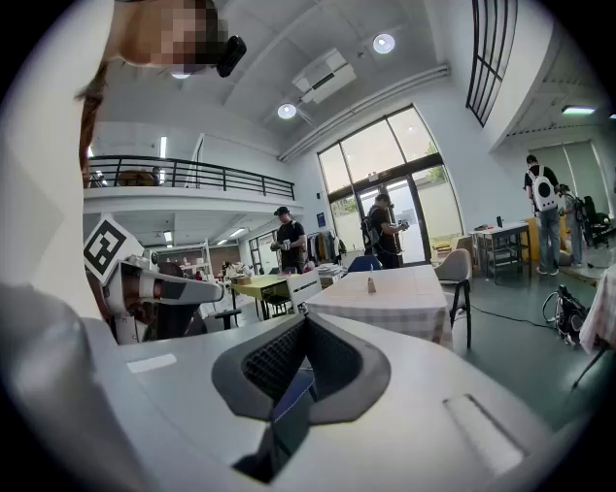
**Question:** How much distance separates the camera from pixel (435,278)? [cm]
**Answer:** It's 65 centimeters away.

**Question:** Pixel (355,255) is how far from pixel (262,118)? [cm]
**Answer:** Around 557 centimeters, point to point.

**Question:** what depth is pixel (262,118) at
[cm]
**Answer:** Somewhere near 406 centimeters.

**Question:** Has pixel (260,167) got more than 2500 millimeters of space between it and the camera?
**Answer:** yes

